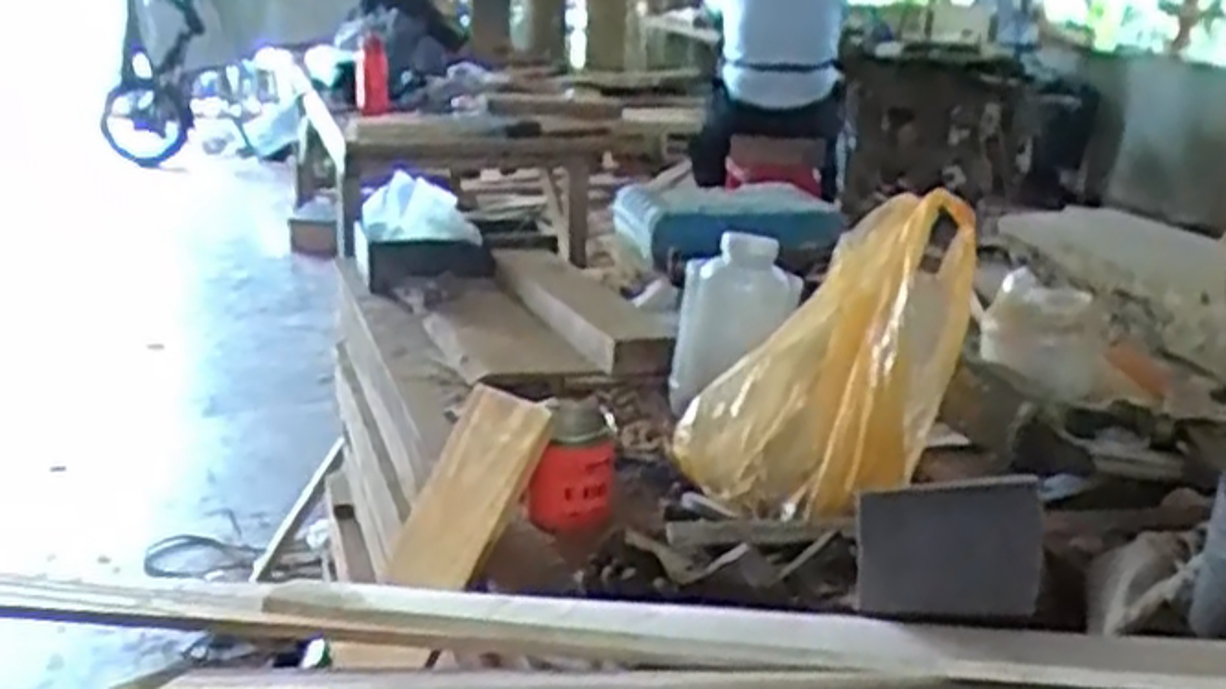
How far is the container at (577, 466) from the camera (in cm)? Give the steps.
Edge pixels: (583, 398), (564, 534)
Physical size ≈ 11.5 cm
Size in pixels = √((583 − 564)² + (534 − 398)²) = 137 px
Focal length ≈ 1190 px
Depth = focal length × physical size ÷ size in pixels = 1190 × 11.5 ÷ 137 = 99.9 cm
